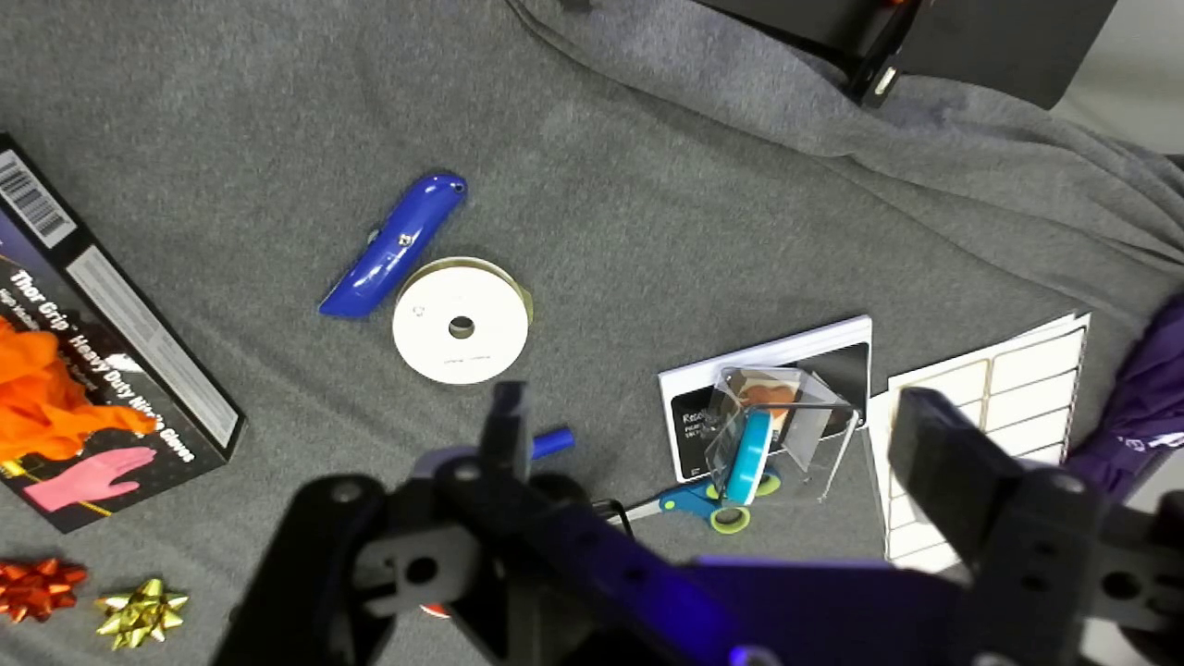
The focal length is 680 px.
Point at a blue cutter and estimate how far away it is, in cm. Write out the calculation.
Position in the image: (398, 246)
Edge pixels: (342, 318), (452, 174)
Size in the image = √((452 - 342)² + (318 - 174)²) = 181 px
True size ≈ 13.6 cm
Depth = focal length × true size / size in the image = 680 × 13.6 / 181 = 51.1 cm
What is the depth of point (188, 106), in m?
0.428
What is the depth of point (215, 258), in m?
0.478
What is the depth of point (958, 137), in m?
0.527
